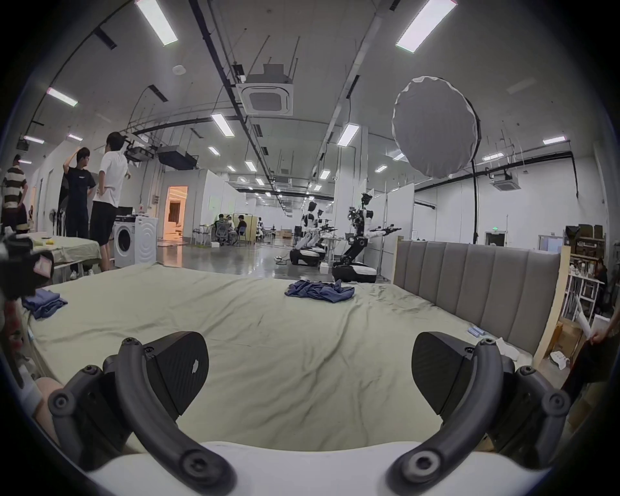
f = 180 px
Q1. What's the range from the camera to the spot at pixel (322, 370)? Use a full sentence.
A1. The spot at pixel (322, 370) sits 37.4 centimetres from the camera.

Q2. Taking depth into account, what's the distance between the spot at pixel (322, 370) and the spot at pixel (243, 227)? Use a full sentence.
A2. The segment joining the spot at pixel (322, 370) and the spot at pixel (243, 227) has a length of 748.6 centimetres.

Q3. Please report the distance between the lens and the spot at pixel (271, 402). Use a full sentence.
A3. The spot at pixel (271, 402) lies at roughly 26.0 centimetres from the camera.

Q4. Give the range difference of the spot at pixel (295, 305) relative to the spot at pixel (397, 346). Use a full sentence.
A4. How much farther the spot at pixel (295, 305) is than the spot at pixel (397, 346) from the camera: 29.8 centimetres.

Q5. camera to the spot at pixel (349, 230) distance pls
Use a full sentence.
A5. The camera is separated from the spot at pixel (349, 230) by 650.7 centimetres.

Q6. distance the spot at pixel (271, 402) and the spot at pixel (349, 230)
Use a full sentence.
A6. The distance of the spot at pixel (271, 402) from the spot at pixel (349, 230) is about 649.4 centimetres.

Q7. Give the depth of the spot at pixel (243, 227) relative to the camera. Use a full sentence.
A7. The distance between the lens and the spot at pixel (243, 227) is 723.5 centimetres.

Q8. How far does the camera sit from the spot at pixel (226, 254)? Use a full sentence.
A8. The spot at pixel (226, 254) has a depth from the camera of 503.2 centimetres.

